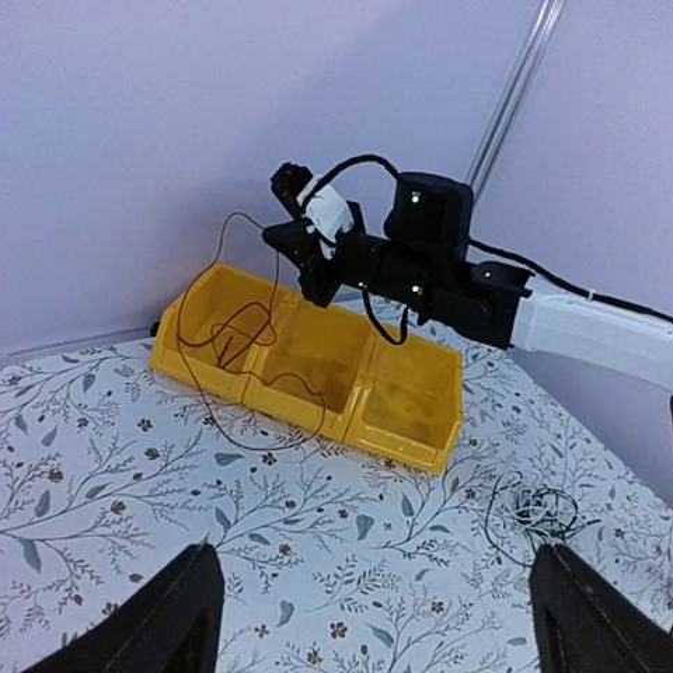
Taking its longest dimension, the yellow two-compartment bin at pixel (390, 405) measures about 37 centimeters.
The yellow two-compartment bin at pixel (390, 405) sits 63 centimeters from the camera.
